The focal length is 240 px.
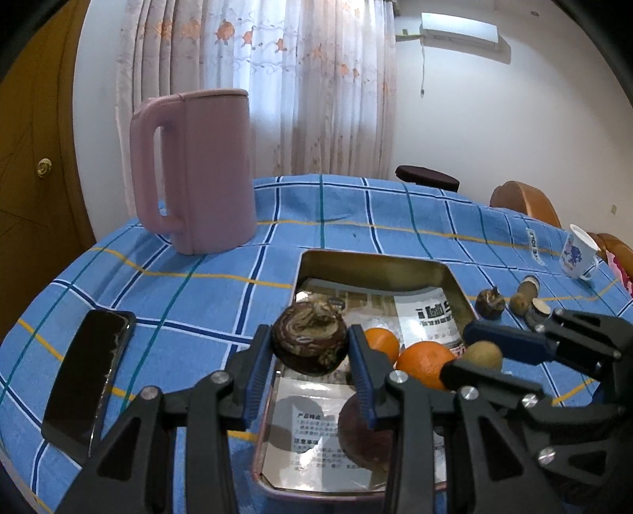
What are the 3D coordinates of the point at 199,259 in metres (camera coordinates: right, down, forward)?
(-0.142, -0.014, 0.288)

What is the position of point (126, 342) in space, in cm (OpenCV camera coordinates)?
(-16.7, 6.6, 16.7)

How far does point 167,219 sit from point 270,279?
14.6 cm

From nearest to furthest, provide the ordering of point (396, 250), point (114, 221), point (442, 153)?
point (396, 250) < point (114, 221) < point (442, 153)

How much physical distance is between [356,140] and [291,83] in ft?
2.845

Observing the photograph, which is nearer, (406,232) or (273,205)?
(406,232)

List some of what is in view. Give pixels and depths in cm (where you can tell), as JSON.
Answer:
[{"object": "black phone", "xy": [89, 382]}, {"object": "dark brown mangosteen", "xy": [309, 342], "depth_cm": 10.3}, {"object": "shallow metal tray", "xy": [379, 262], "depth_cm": 22.8}, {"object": "dark purple fruit", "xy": [358, 434], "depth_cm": 10.2}, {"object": "pink jug", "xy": [194, 170], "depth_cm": 24.3}, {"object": "white mug", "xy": [577, 257]}]

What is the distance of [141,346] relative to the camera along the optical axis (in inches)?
6.67

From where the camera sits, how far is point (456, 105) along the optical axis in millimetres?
1658

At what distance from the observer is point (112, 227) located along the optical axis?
66.1 cm

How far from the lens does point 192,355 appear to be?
6.71 inches

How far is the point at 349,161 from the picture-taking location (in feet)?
5.549

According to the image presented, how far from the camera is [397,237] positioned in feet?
1.162

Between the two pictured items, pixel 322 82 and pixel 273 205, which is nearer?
pixel 273 205

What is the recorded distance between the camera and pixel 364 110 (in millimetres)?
1674

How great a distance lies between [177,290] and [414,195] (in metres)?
0.398

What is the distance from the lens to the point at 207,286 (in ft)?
0.795
